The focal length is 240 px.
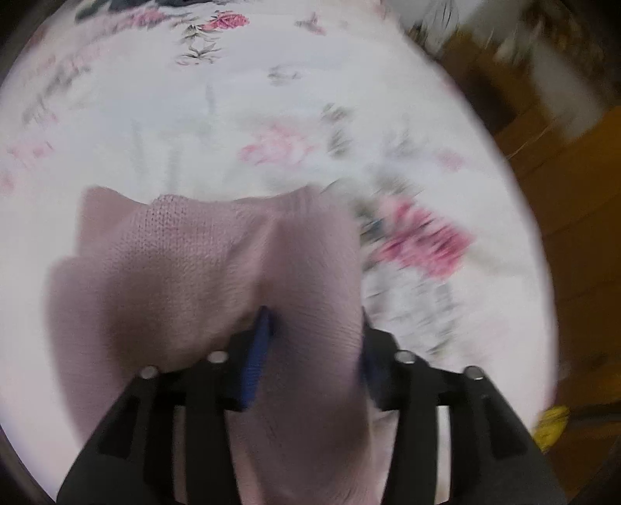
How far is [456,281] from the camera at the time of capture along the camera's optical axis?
0.779 feet

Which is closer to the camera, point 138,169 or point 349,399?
point 349,399

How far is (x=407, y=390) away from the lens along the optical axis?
62 millimetres

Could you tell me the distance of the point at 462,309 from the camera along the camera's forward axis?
0.749ft

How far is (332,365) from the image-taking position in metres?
0.091

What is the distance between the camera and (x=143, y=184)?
17.8cm

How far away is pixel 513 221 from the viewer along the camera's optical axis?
1.207 ft

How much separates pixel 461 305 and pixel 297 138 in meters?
0.260

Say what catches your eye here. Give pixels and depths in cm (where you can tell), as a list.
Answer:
- pink sweater (217, 264): 12.3 cm
- furniture (574, 218)
- white floral cotton bedsheet (194, 128): 20.8 cm
- dusty-pink knitted sweater (202, 253): 11.9 cm

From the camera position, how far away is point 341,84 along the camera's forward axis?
29.4 centimetres

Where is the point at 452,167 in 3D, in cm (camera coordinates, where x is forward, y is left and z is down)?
(31.9, -22.8, -14.3)

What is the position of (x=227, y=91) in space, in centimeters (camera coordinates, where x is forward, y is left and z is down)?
(23.3, 10.6, -20.6)

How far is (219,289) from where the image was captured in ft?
0.392

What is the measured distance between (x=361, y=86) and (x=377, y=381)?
401mm

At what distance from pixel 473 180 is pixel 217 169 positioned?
402 millimetres

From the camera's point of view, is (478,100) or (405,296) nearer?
(405,296)

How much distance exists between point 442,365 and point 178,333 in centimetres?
23.4
